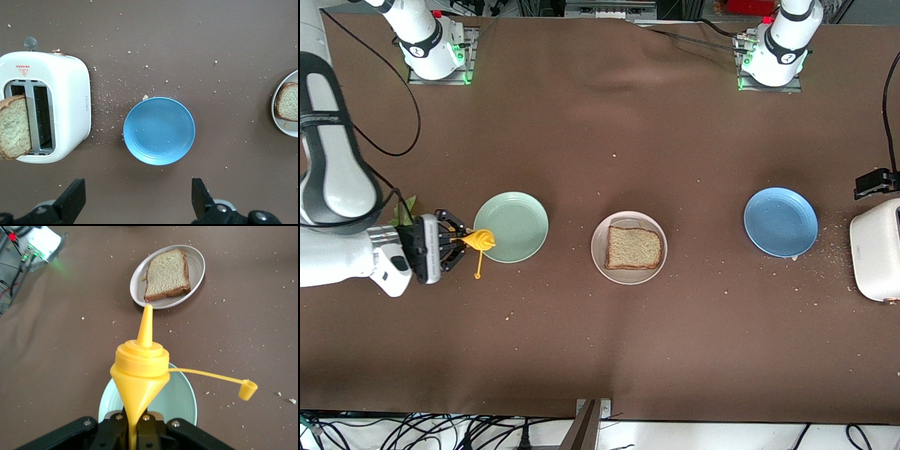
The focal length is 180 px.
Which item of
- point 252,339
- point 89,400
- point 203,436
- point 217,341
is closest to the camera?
point 203,436

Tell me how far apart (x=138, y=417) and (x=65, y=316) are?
0.57 metres

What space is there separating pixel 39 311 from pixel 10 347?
16.7 centimetres

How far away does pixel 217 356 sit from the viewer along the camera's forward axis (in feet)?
1.11

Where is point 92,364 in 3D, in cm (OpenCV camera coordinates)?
(-14.7, 6.6, 45.8)

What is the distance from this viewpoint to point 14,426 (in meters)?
0.48

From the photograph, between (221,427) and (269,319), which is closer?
(221,427)

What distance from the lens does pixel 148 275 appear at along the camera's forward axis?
474 millimetres

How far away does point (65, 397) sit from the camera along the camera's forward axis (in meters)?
0.45

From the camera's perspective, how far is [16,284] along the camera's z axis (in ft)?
2.88

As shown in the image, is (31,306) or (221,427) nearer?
(221,427)

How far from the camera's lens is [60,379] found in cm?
48.4

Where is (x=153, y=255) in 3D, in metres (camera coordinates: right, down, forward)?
(0.009, -0.230, 0.497)

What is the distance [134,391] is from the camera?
116 millimetres

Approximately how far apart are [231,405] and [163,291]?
0.922ft

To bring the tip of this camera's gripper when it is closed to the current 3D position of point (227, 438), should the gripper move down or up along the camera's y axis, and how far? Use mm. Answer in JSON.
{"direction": "down", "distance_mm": 96}

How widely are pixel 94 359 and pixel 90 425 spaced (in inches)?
14.65

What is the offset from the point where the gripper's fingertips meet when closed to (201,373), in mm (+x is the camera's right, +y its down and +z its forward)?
(105, 4, 164)

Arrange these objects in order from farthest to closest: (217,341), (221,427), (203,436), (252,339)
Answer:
(217,341) → (252,339) → (221,427) → (203,436)

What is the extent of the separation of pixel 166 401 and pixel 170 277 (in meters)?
0.29

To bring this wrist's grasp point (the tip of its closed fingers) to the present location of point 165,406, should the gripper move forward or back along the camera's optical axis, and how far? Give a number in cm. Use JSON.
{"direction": "forward", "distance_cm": 17.2}

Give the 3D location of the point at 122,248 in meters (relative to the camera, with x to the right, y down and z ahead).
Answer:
(-0.094, -0.312, 0.621)

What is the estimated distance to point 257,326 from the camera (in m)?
0.33

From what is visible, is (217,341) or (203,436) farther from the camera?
(217,341)

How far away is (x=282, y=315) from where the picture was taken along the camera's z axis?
32.0 centimetres

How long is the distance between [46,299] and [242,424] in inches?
29.41

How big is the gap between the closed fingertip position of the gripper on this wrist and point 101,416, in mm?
234
